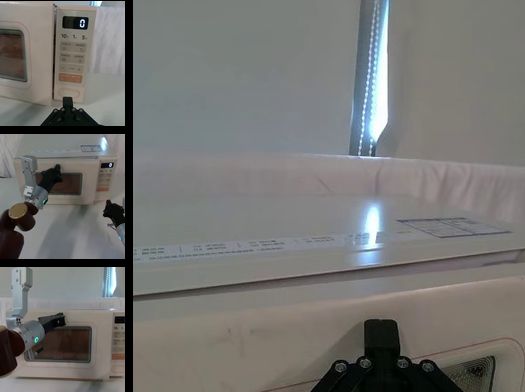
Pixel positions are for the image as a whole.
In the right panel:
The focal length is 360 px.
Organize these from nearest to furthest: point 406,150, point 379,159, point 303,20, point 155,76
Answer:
point 379,159 → point 155,76 → point 303,20 → point 406,150

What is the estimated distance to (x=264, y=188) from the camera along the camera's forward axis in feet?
1.645

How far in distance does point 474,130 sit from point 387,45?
1.056ft

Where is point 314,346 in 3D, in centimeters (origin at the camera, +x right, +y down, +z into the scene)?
(-0.7, 7.3, 17.2)

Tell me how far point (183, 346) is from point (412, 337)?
0.371 feet

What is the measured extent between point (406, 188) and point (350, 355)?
446 millimetres

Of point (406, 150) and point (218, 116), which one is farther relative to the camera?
point (406, 150)

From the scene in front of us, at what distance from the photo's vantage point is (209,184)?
1.550 feet

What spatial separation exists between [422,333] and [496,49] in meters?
0.877

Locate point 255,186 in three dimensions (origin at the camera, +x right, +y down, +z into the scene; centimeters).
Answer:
(-9.9, -1.2, 49.6)

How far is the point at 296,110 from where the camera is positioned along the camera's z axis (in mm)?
755

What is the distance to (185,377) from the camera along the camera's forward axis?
0.153 metres

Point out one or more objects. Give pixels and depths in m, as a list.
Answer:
- door (205, 346): 0.155 m

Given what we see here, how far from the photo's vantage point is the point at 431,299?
19.1 cm

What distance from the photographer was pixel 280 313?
0.543 feet

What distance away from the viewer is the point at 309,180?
52.7cm

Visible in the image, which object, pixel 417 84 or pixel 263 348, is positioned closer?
pixel 263 348

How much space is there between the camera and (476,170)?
661mm
